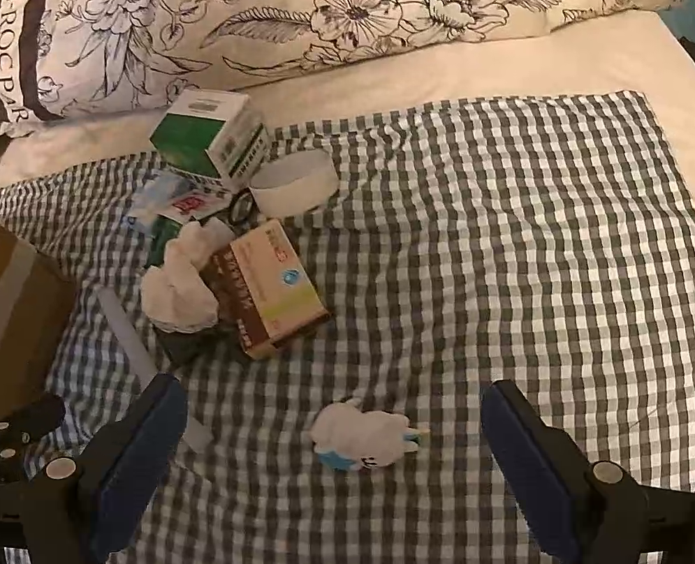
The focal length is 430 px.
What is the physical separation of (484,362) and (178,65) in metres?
0.48

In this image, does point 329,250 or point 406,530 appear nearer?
point 406,530

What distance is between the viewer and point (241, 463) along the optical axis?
1.055 ft

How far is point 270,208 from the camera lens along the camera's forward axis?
0.40 m

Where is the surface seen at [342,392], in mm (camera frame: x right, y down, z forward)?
(-4, 87, 331)

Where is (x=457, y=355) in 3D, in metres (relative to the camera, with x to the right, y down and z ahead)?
(0.086, 0.058, 0.324)

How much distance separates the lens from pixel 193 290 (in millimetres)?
337

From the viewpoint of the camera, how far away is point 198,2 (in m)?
0.41

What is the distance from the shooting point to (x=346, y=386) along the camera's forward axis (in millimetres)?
333

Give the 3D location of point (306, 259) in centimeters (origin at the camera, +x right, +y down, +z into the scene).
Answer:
(-3.6, -2.0, 38.3)

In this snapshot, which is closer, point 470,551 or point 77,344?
point 470,551

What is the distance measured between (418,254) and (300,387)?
0.490 ft

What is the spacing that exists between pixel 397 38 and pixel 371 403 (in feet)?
1.34

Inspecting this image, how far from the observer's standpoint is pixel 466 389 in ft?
1.02

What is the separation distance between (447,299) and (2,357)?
1.406 ft

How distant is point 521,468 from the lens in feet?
0.28

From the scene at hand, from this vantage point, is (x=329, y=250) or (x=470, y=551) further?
(x=329, y=250)

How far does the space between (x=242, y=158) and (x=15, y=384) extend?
0.34 meters

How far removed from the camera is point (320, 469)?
0.31 metres

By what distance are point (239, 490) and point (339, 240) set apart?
233mm

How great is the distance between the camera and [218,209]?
0.42 meters
